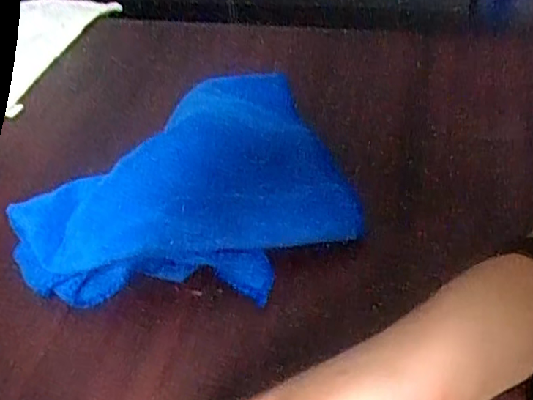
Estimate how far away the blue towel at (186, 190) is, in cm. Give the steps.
Edges: (30, 289), (299, 115)
Real size ≈ 21.1 cm
Size in pixels = √((299 − 30)² + (289 − 115)²) = 320 px
Focal length ≈ 580 px
Depth = focal length × real size ÷ size in pixels = 580 × 21.1 ÷ 320 = 38.2 cm
